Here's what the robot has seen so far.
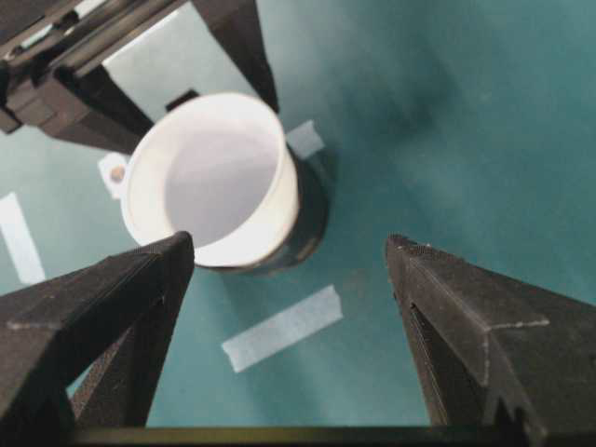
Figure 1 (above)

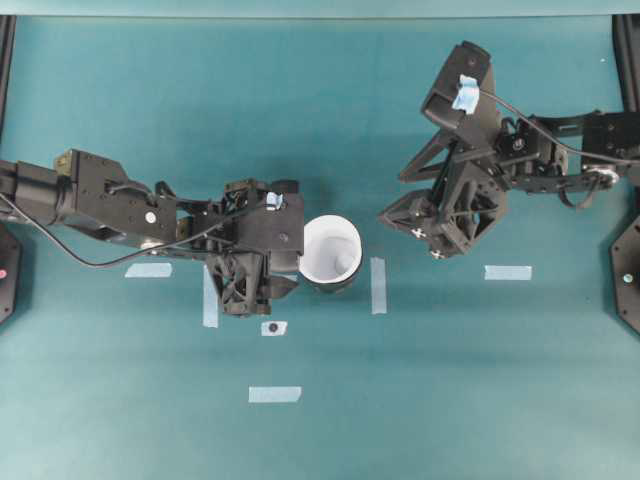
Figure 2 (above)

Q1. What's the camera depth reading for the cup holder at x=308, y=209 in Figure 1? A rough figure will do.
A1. approx. 30 cm

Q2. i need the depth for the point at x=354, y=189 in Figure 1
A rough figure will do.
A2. approx. 33 cm

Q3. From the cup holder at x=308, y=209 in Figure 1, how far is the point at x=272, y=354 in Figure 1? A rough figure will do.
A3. approx. 9 cm

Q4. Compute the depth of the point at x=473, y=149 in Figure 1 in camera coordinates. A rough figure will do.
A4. approx. 32 cm

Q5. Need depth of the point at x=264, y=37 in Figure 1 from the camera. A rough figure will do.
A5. approx. 36 cm

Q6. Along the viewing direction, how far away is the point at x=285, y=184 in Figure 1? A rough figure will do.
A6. approx. 25 cm

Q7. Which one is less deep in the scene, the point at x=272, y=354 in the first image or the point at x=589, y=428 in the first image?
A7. the point at x=589, y=428 in the first image

